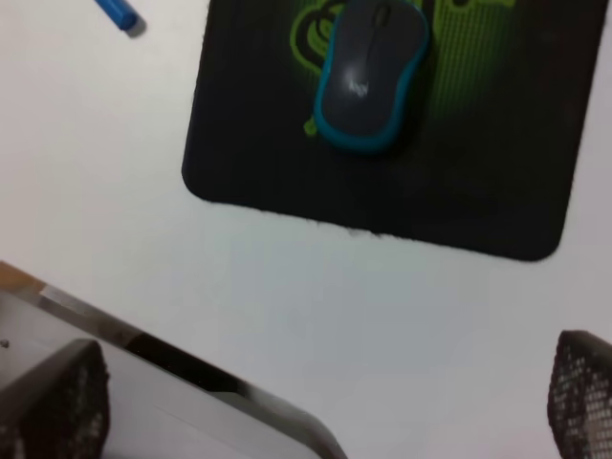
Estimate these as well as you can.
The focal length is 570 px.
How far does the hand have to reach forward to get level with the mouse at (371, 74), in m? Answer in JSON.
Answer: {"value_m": 0.247}
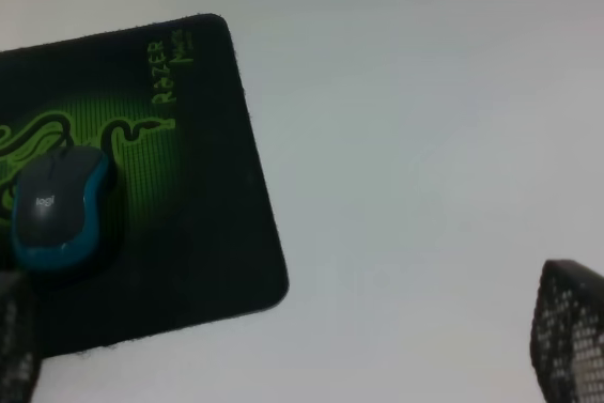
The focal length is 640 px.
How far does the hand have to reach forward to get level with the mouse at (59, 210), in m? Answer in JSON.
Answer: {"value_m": 0.251}
